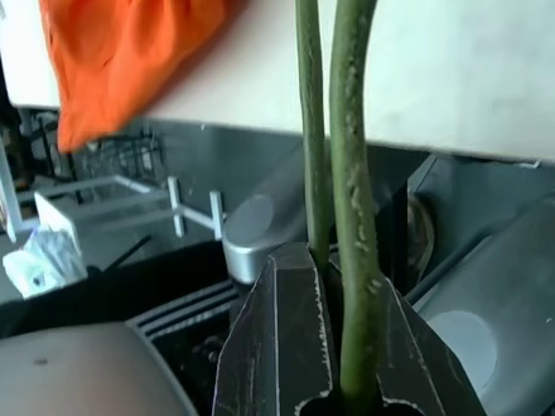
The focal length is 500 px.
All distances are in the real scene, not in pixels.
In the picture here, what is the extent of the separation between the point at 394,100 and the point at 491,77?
0.104ft

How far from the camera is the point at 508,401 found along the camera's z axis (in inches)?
10.44

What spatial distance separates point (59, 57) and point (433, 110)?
337 mm

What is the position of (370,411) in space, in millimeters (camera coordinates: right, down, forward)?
(11, 24, 59)

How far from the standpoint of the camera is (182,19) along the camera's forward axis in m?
0.195

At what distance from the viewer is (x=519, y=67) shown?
0.117 meters

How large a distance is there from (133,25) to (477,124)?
0.158m

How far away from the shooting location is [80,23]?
318 mm

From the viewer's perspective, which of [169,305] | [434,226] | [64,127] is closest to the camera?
[64,127]

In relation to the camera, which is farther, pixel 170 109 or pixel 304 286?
pixel 170 109

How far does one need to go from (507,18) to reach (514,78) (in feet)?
0.046

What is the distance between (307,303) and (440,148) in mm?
85

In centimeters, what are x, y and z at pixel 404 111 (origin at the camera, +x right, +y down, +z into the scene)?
(3.7, -2.8, 14.7)

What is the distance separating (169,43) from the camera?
0.208 meters

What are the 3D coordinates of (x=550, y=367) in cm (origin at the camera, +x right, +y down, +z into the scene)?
(15.0, 8.7, 26.6)

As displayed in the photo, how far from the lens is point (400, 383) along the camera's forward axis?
0.059 meters

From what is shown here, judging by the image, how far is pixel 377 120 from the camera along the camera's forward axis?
0.156 metres

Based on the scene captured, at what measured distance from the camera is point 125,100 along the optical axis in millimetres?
269

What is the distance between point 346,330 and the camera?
2.42 inches

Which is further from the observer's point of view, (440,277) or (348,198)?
(440,277)

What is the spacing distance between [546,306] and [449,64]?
19.9 cm

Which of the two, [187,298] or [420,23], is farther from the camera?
[187,298]

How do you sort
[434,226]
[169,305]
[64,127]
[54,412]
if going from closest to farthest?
[54,412]
[64,127]
[169,305]
[434,226]
